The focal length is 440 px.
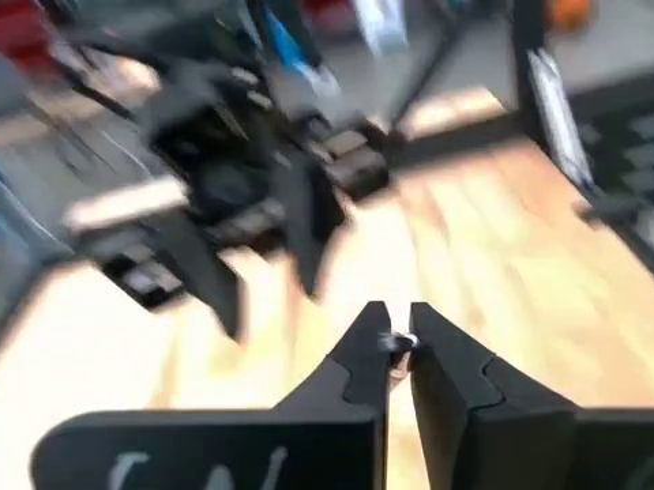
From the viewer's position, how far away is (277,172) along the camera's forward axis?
24.4 centimetres

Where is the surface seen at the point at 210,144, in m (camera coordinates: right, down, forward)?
(-0.065, -0.056, 0.254)

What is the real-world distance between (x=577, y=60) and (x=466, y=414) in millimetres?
3047

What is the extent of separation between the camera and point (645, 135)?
0.56 metres

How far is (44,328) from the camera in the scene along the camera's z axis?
58.3cm

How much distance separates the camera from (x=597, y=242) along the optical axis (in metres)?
0.41

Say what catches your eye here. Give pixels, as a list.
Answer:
- brush (395, 342)

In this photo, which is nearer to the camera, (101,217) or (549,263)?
(549,263)

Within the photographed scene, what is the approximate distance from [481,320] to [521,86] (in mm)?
322

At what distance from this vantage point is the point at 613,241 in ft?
1.32

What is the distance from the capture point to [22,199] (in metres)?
2.78

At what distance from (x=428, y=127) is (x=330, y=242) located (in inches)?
17.98

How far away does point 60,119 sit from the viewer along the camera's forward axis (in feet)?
5.92

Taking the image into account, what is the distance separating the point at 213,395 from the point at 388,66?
308.6 cm

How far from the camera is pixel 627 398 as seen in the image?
0.29m

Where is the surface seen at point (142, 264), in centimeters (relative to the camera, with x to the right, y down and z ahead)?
(-10.6, 1.1, 26.3)

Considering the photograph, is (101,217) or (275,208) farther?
(101,217)

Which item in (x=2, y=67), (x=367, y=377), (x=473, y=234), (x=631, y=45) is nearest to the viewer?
(x=367, y=377)
